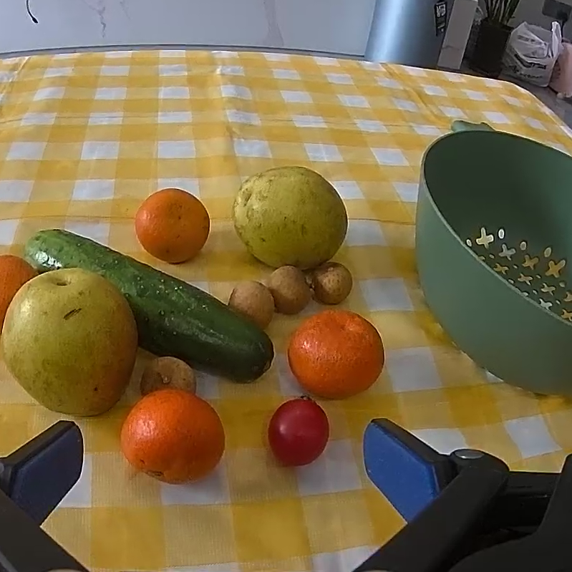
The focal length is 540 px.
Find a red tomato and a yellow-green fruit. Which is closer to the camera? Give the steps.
Red tomato: pixel (297, 432), depth ≈ 23.0 cm
Yellow-green fruit: pixel (289, 215), depth ≈ 28.6 cm
Comparison: 23.0 < 28.6
Closer to the camera: red tomato
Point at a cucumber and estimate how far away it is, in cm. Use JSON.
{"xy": [182, 322], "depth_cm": 25.3}
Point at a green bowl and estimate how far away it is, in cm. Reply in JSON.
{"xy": [551, 280], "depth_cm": 34.5}
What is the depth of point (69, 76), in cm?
50.8
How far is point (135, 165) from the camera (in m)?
0.399
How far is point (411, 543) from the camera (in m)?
0.069
